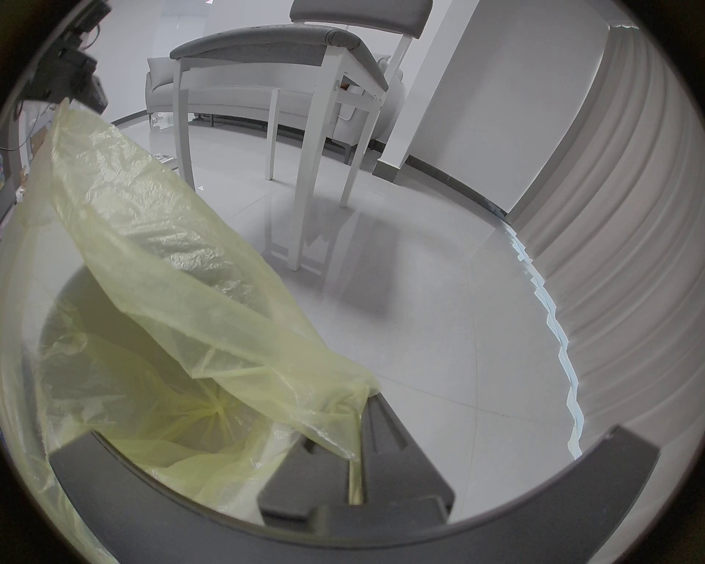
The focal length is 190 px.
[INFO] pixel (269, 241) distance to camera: 47.6 centimetres
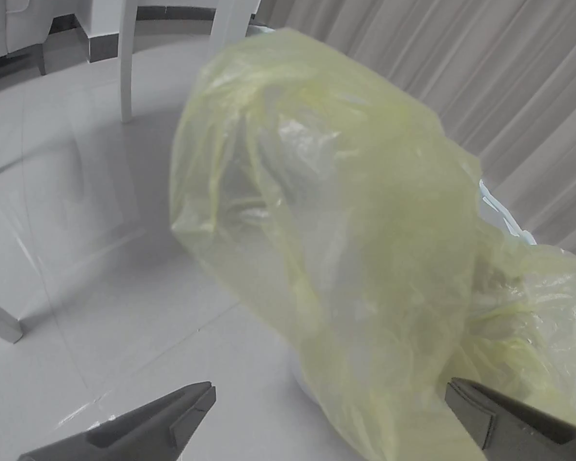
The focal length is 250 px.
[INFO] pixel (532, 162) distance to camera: 80.8 centimetres
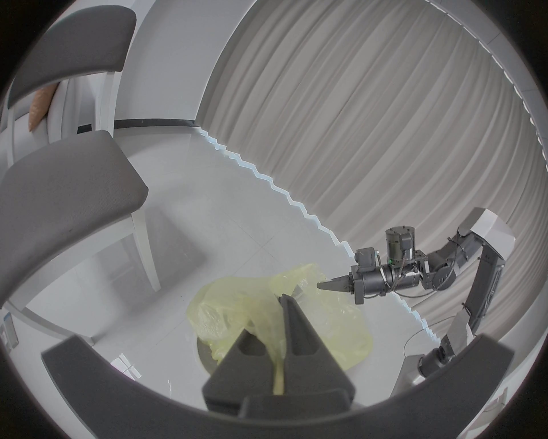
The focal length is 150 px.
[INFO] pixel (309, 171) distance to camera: 123.8 centimetres
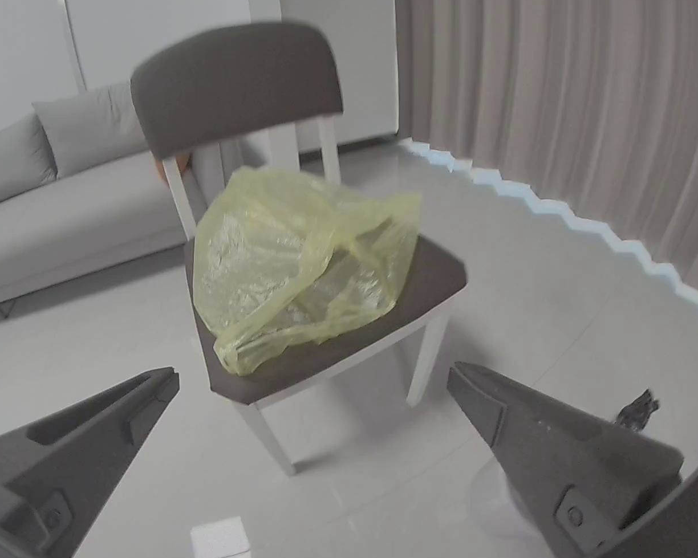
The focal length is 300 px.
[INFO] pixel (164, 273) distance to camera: 108.0 centimetres
